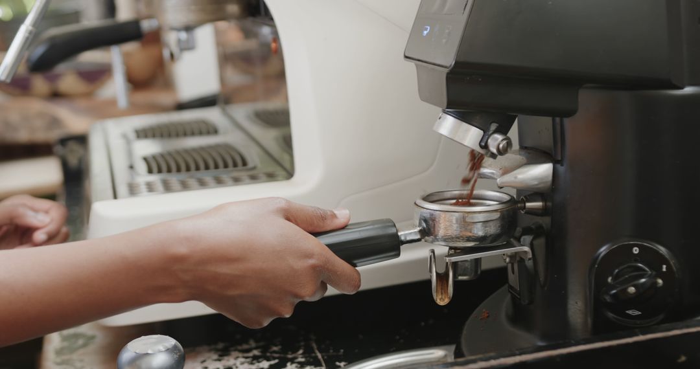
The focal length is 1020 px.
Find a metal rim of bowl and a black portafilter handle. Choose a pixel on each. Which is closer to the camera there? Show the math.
Metal rim of bowl: pixel (461, 193), depth ≈ 68.7 cm
Black portafilter handle: pixel (78, 42), depth ≈ 107.9 cm
Compare the depths: 68.7 < 107.9
Closer: metal rim of bowl
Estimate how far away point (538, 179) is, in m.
0.658
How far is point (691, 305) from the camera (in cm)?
65.0
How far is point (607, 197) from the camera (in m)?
0.642
